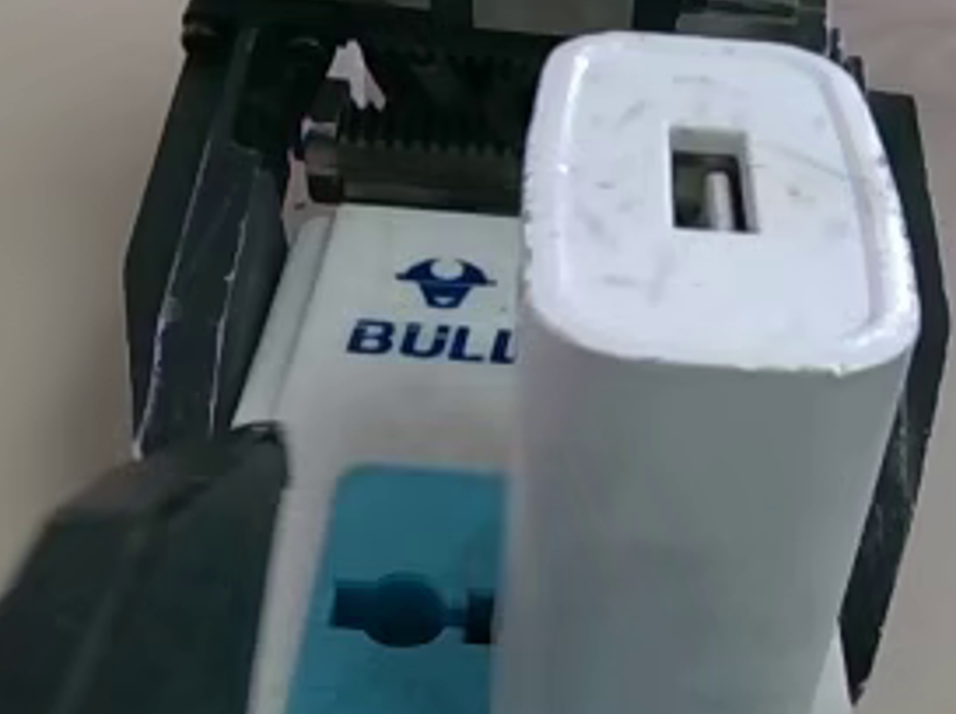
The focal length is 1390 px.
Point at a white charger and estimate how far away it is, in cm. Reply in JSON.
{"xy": [719, 292], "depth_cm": 8.8}
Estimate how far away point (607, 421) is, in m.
0.086
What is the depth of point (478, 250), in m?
0.162
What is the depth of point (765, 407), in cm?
8.5
